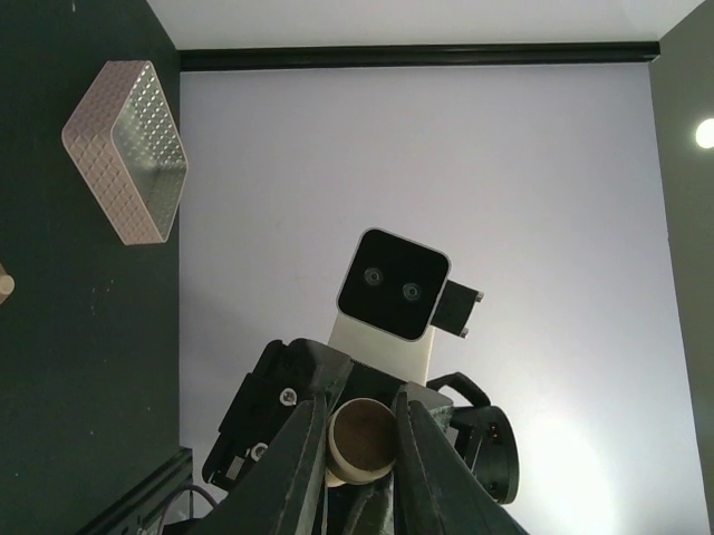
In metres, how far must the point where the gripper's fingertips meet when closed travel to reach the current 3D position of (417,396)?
0.06

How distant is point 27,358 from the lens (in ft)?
1.26

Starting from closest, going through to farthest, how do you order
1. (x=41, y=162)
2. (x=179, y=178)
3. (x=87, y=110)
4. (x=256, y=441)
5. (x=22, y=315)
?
(x=256, y=441) < (x=22, y=315) < (x=41, y=162) < (x=87, y=110) < (x=179, y=178)

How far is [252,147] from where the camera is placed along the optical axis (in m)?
0.84

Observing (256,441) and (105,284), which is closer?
(256,441)

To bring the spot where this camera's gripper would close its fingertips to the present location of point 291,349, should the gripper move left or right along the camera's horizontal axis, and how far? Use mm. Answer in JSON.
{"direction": "left", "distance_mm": 29}

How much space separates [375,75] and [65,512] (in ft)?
2.73

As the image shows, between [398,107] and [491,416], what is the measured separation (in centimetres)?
72.7

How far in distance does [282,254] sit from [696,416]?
82.1cm

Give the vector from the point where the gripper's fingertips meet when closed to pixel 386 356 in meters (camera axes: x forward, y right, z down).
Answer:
(0.103, 0.012, 0.006)

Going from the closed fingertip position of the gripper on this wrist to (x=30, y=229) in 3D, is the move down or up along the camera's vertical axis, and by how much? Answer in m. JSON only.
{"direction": "up", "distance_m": 0.070}

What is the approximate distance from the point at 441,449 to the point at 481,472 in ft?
0.64

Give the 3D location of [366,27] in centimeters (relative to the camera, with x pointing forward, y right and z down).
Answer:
(79.0, 1.4, -44.2)

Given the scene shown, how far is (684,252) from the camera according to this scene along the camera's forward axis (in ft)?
2.66

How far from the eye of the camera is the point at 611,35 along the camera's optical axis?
0.83m

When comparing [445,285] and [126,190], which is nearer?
[445,285]

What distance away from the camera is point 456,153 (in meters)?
0.85

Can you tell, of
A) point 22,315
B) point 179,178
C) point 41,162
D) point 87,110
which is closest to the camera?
point 22,315

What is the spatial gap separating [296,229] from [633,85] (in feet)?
2.44

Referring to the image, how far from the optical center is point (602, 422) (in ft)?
2.63

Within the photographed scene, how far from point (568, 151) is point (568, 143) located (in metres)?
0.02

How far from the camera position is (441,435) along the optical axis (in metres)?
0.07

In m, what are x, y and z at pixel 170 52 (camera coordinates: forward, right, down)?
(0.749, -0.327, -0.376)

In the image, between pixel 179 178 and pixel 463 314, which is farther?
pixel 179 178

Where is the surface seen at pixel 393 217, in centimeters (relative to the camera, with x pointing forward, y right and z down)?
(83.3, 6.6, -9.9)

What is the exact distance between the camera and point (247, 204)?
2.697 feet

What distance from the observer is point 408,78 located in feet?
2.85
